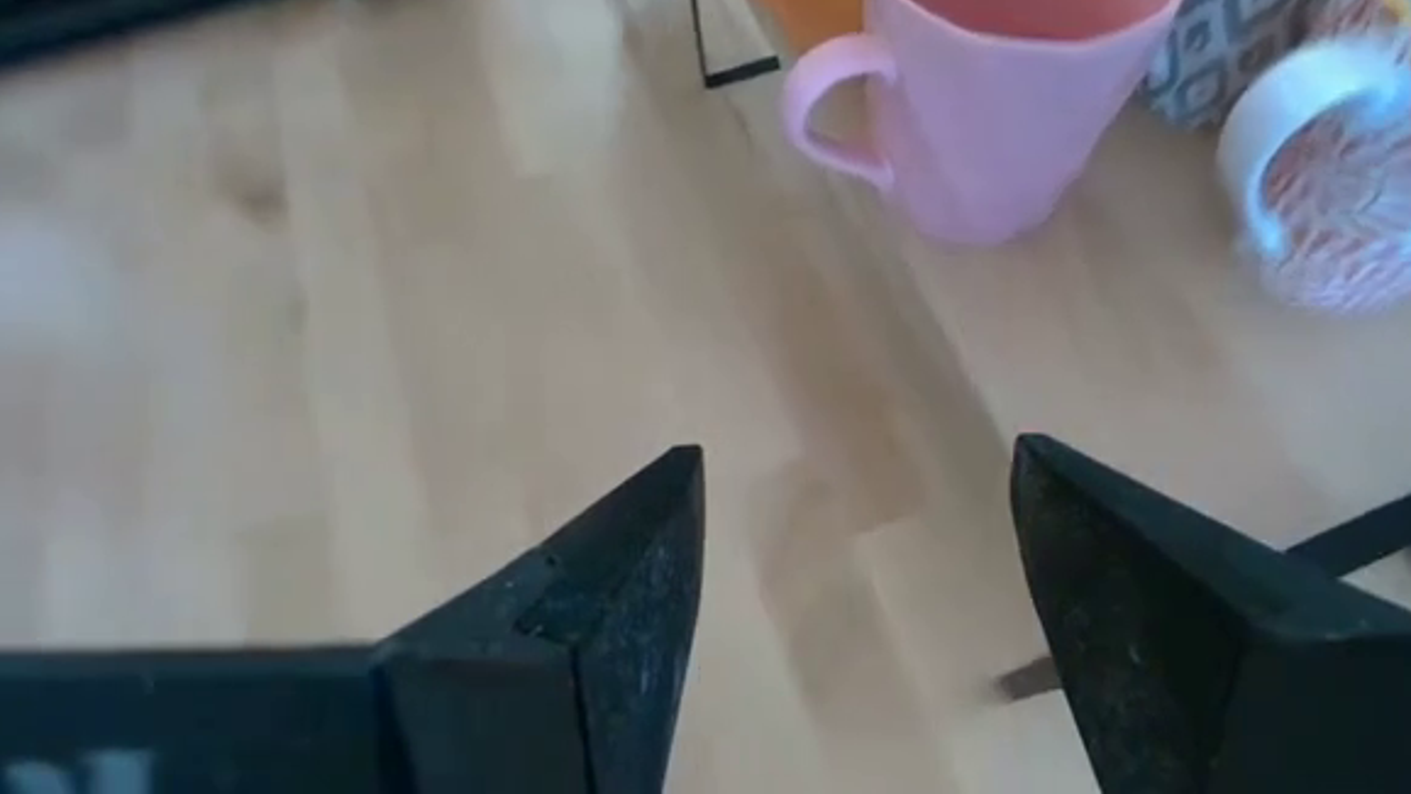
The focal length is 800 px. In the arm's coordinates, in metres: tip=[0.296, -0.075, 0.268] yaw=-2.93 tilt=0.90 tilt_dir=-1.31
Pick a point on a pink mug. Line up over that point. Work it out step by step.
Pink mug: pixel (1011, 62)
Spot straight below the gripper: (840, 721)
Error right in the picture ≈ 0.044 m
Error up in the picture ≈ 0.125 m
Picture right, in the arm's axes = (cos(yaw), sin(yaw)) = (cos(-2.93), sin(-2.93)) = (-0.978, -0.210)
Picture up, in the arm's axes = (-sin(yaw), cos(yaw)) = (0.210, -0.978)
Move = error right × picture right + error up × picture up = 0.044 × (-0.978, -0.210) + 0.125 × (0.210, -0.978) = (-0.017, -0.131) m
Target = tip + move = (0.296, -0.075) + (-0.017, -0.131) = (0.279, -0.206) m
Distance to move = √((-0.017)² + (-0.131)²) = 0.132 m
Lined up before moving (within 0.02 m)? 0.132 ≥ 0.02, so no
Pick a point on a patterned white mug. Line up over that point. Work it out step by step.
Patterned white mug: pixel (1390, 160)
Spot straight below the gripper: (840, 721)
Error right in the picture ≈ 0.143 m
Error up in the picture ≈ 0.108 m
Picture right, in the arm's axes = (cos(yaw), sin(yaw)) = (cos(-2.93), sin(-2.93)) = (-0.978, -0.210)
Picture up, in the arm's axes = (-sin(yaw), cos(yaw)) = (0.210, -0.978)
Move = error right × picture right + error up × picture up = 0.143 × (-0.978, -0.210) + 0.108 × (0.210, -0.978) = (-0.117, -0.136) m
Target = tip + move = (0.296, -0.075) + (-0.117, -0.136) = (0.179, -0.211) m
Distance to move = √((-0.117)² + (-0.136)²) = 0.179 m
Lined up before moving (within 0.02 m)? 0.179 ≥ 0.02, so no
